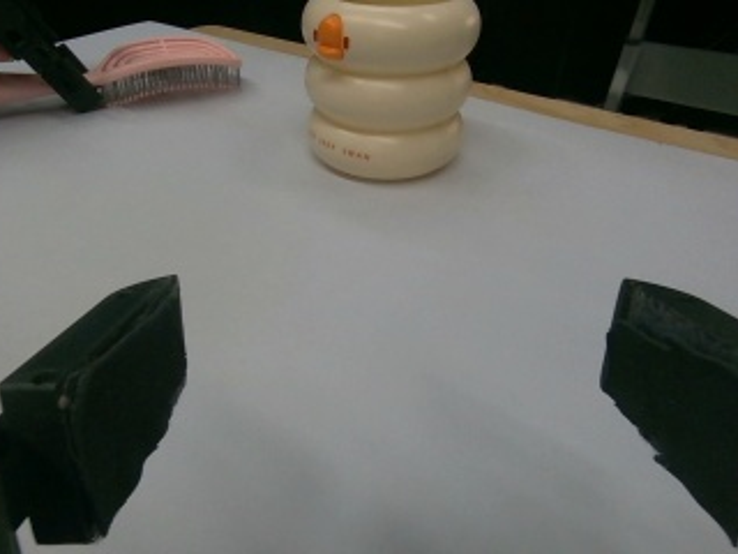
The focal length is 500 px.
Need depth of the cream ringed container at [390, 88] from the camera.
A. 14 cm
B. 19 cm
C. 27 cm

C.

How far does the pink hairbrush at [160, 63] lie from the point of view of this shot?
A. 38 cm
B. 55 cm
C. 80 cm

A.

How far away from the viewer does the point at [134, 141] sit?
A. 155 cm
B. 35 cm
C. 17 cm
D. 74 cm

B.

What is the distance between the pink hairbrush at [160, 63] and the point at [238, 342], measured point to point?
A. 19 cm
B. 28 cm

B.

what is distance between the cream ringed container at [390, 88] and the point at [178, 259]
A. 54 cm
B. 28 cm
C. 15 cm

C.

What's the straight distance from the point at [70, 139] over to the point at [134, 141] (cm)? A rough figure will do.

5 cm

Using depth, how far is the point at [649, 379] from the point at [252, 220]?
A. 39 cm
B. 23 cm

B.

